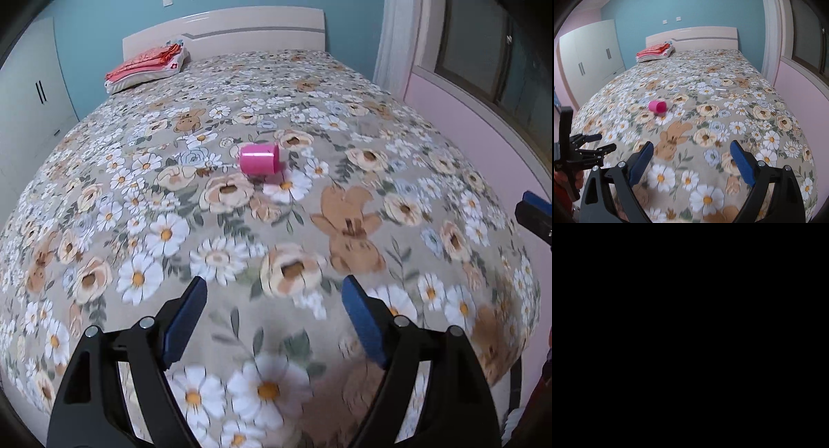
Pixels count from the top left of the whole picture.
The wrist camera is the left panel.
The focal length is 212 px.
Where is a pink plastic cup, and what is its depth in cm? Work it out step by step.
Location: (259, 162)
Edge pixels: (259, 143), (261, 177)
Apparent span = sqrt((261 - 259)^2 + (177 - 143)^2) = 34 px
Real span: about 5.3 cm
Depth = focal length * real span / apparent span = 212 * 5.3 / 34 = 33.0 cm
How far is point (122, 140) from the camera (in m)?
0.49
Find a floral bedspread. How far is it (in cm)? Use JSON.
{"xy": [310, 114], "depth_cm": 50.7}
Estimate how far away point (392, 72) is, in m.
1.21
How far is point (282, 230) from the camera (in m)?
0.28
